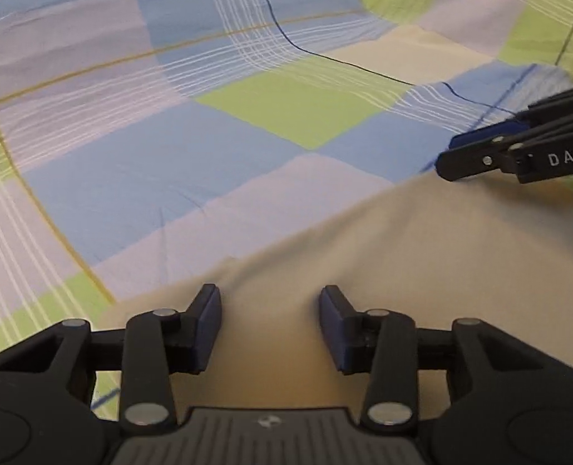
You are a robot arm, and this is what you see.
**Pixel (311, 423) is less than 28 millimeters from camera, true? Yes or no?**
no

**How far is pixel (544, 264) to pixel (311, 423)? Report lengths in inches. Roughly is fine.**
7 inches

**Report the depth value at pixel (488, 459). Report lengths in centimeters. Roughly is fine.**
5 centimeters

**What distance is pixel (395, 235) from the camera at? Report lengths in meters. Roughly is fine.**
0.19 meters

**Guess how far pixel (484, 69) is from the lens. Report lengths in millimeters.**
414 millimeters

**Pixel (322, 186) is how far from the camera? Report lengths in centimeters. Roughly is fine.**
26 centimeters

